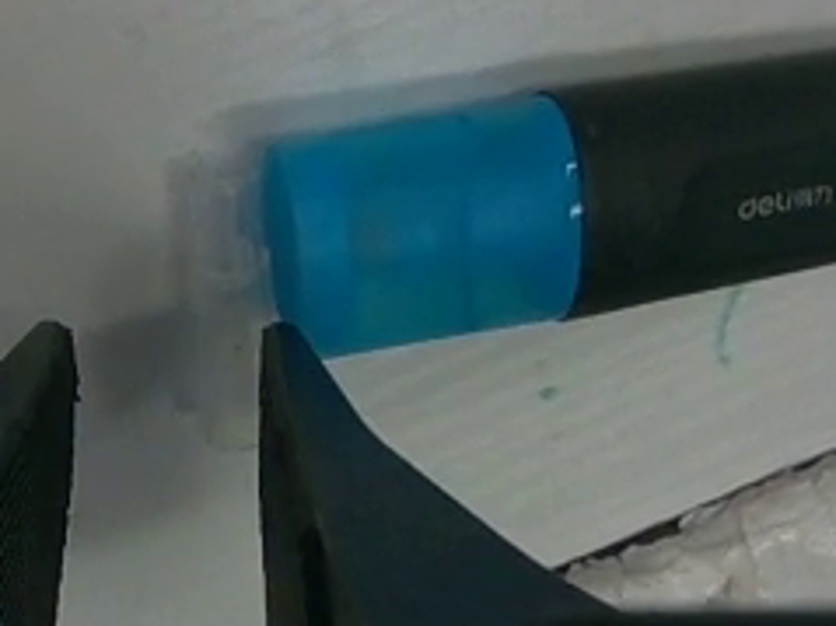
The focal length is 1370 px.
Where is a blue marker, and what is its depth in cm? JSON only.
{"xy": [571, 201], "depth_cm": 14.7}
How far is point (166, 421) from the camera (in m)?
0.164
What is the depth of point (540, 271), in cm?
14.9
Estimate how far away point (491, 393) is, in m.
0.171
